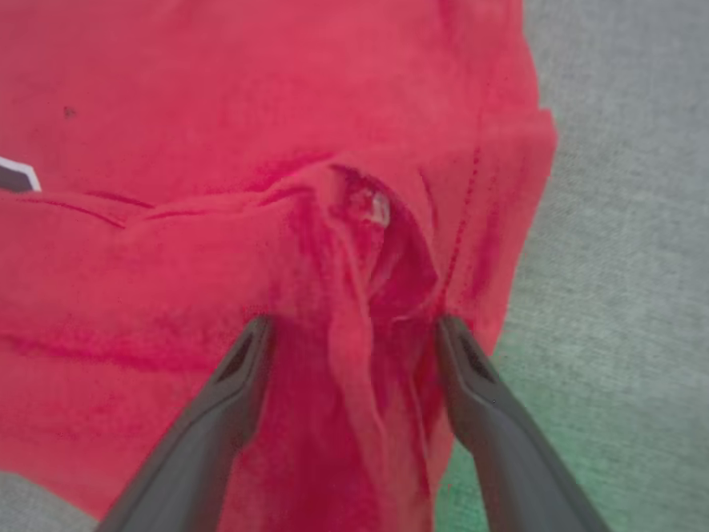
Prompt: distance from camera to pixel (692,19)? Tell me briefly.
Response: I'd estimate 13.6 centimeters.

Prompt: distance from camera to pixel (146,191)? Tell me briefly.
Response: I'd estimate 12.2 centimeters.

Prompt: distance from camera to pixel (465,437)? Tell me briefly.
Response: I'd estimate 8.3 centimeters.

Prompt: distance from camera to pixel (590,118)? Tell me briefly.
Response: I'd estimate 12.6 centimeters.

Prompt: distance from camera to pixel (678,51)? Tell me briefly.
Response: I'd estimate 13.2 centimeters.

Prompt: distance from camera to pixel (468,122)? Tell me briefly.
Response: I'd estimate 11.8 centimeters.

